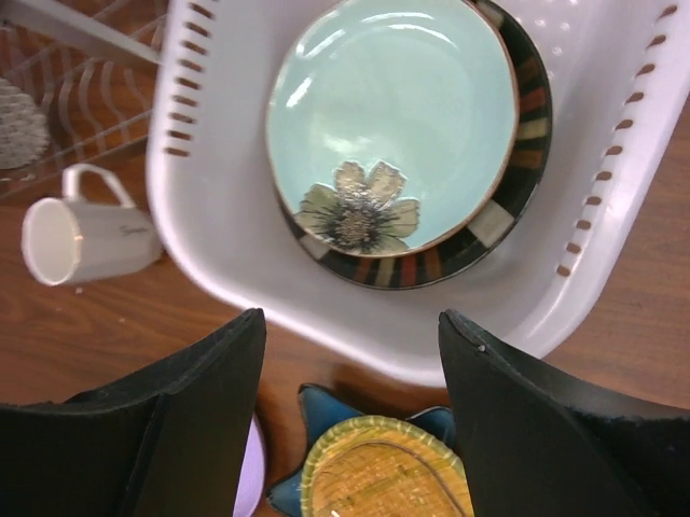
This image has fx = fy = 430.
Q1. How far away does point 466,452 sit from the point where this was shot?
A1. Roughly 4.5 inches.

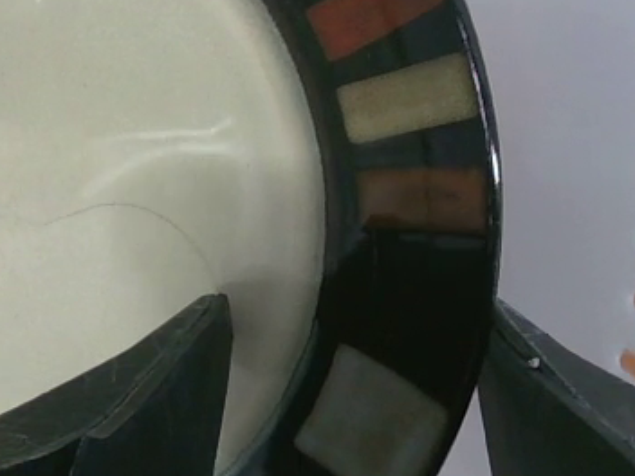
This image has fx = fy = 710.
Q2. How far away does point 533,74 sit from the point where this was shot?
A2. Roughly 6.2 inches.

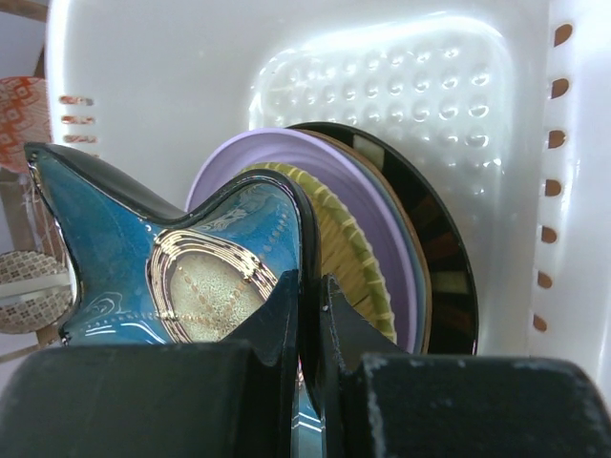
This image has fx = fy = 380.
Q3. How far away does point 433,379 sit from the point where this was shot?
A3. Roughly 1.3 inches.

